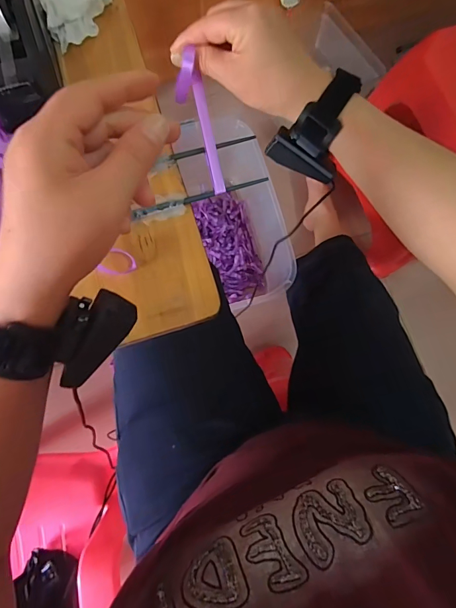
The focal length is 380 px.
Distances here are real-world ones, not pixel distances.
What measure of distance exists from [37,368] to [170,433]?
26.7 centimetres

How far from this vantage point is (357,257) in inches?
31.35

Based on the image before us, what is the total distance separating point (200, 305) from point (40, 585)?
2.062 ft

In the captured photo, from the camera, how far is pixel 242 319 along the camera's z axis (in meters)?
1.074

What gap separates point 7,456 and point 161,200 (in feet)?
0.797

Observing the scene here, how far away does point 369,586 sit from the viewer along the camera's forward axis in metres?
0.207

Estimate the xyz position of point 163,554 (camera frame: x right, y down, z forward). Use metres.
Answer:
(-0.047, 0.179, 0.290)

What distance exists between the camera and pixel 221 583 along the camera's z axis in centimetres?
23.9

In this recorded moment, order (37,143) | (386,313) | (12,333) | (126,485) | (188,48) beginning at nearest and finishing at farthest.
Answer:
(37,143)
(12,333)
(188,48)
(126,485)
(386,313)

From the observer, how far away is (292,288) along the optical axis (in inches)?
33.02

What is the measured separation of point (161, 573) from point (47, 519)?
0.563 m

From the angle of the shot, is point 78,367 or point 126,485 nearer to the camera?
point 78,367

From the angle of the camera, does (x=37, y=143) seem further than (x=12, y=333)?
No

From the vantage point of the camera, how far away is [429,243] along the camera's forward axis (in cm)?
31.8

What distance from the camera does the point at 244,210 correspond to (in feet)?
3.616

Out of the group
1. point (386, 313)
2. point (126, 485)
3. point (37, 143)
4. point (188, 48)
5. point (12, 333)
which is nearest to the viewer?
point (37, 143)

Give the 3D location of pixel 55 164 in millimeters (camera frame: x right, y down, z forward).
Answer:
(-86, -71, 184)

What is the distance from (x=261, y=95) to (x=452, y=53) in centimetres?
60.6

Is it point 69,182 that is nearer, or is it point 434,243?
point 69,182

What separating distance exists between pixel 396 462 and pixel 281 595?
11.5 cm

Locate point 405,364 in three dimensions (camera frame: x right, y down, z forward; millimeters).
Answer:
(280, 92, 619)

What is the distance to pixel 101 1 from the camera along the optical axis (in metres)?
0.388

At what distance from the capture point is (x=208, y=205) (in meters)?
1.102
